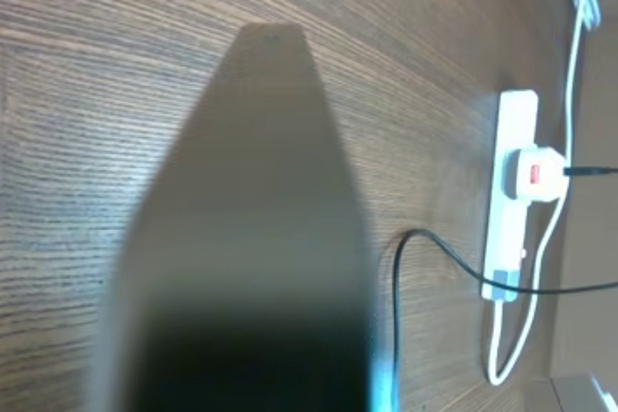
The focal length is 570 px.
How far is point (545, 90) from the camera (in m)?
0.674
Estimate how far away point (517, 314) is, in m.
0.677
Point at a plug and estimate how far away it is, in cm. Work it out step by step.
Pixel: (540, 183)
Opposite edges: (540, 148), (540, 200)
Size in pixels = 200 - 148 = 52 px
True size ~ 4.8 cm
Depth = focal length * true size / size in pixels = 570 * 4.8 / 52 = 52.6 cm
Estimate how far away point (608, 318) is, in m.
0.832
